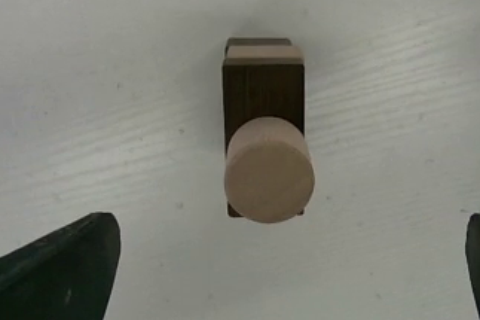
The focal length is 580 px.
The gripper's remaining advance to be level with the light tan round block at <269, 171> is 0.037 meters.
